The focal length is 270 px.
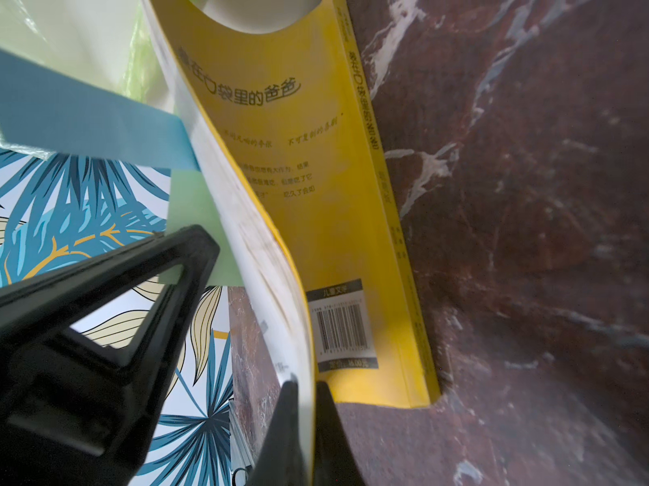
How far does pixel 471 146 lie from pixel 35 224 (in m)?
0.731

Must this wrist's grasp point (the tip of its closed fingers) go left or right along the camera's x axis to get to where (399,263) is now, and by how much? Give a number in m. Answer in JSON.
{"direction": "right", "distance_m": 0.039}

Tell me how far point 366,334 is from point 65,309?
107 millimetres

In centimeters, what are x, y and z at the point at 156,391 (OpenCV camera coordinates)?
(-6.3, 5.2, 9.8)

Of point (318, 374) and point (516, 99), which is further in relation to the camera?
point (318, 374)

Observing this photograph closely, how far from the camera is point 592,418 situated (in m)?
0.083

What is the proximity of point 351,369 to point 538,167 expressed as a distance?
98 mm

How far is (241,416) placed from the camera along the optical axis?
20.63 inches

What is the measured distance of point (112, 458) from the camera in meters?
0.086

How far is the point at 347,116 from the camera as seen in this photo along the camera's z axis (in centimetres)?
13.5

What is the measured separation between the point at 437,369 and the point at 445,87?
11.2 centimetres

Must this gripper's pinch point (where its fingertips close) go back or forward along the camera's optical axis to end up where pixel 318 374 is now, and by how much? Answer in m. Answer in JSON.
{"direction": "forward", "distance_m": 0.030}

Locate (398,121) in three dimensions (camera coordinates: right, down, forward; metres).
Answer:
(0.036, -0.056, 0.137)

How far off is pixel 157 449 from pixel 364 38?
30.60 inches

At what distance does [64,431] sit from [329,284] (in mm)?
101

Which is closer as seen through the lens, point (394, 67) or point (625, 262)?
point (625, 262)

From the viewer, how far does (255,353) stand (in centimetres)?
41.4

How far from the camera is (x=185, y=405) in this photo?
607 millimetres

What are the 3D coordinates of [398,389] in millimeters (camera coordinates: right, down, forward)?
(30, 57, 118)

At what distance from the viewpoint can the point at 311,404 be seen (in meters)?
0.073

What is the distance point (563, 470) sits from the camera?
8.9 cm

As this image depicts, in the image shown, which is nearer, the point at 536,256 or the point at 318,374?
the point at 536,256

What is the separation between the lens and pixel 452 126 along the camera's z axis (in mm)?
113

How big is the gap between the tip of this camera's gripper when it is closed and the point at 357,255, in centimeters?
5.8

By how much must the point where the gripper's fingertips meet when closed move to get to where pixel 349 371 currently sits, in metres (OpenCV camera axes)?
(0.018, 0.004, 0.028)
